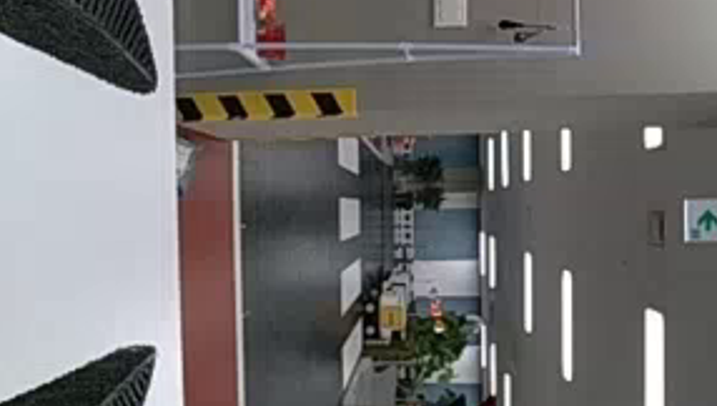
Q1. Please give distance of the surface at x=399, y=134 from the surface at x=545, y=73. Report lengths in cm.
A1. 90.2 cm

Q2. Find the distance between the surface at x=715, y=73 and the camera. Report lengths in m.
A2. 1.916 m

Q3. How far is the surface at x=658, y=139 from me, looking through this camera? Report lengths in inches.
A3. 148.0 in

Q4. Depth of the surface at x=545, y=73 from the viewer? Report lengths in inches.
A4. 78.6 in

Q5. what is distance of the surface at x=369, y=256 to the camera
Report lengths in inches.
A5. 392.0 in

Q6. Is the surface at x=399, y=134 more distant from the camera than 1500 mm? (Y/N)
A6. Y

